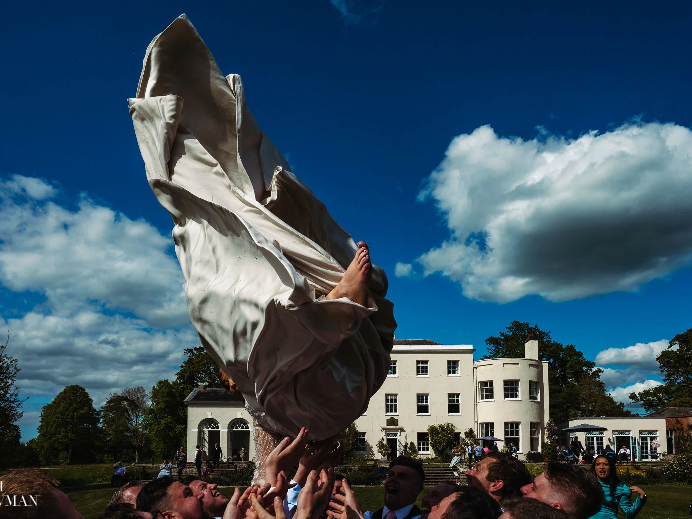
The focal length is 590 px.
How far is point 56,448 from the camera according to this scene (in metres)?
67.1

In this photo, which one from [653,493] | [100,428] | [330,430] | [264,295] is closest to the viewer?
[264,295]

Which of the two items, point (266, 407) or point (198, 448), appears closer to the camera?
point (266, 407)

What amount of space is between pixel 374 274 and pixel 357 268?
2.39 ft

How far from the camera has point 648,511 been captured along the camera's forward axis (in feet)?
58.7

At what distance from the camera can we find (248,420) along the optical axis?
4343 centimetres

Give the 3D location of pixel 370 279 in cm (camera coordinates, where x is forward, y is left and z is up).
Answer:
(431, -18, -15)

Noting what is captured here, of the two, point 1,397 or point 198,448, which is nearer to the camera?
point 1,397

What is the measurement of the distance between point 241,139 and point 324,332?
2.34 metres

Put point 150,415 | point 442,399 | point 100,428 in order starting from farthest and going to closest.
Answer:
point 100,428
point 150,415
point 442,399

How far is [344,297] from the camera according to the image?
418cm

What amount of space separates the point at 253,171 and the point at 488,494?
3.59 metres

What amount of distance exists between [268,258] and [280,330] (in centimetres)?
53

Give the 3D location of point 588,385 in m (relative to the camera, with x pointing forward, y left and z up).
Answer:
(63.76, -26.11, -13.61)

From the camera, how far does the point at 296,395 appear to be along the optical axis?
467cm

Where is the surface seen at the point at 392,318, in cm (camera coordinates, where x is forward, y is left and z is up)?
(541, -42, -54)

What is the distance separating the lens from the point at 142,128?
563 cm

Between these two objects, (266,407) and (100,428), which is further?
(100,428)

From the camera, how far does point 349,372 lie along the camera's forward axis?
491cm

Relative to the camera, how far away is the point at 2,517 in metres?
2.46

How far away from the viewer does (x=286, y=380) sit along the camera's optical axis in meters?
4.51

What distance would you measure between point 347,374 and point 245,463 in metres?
36.2

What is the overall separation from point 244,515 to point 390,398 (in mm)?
45965
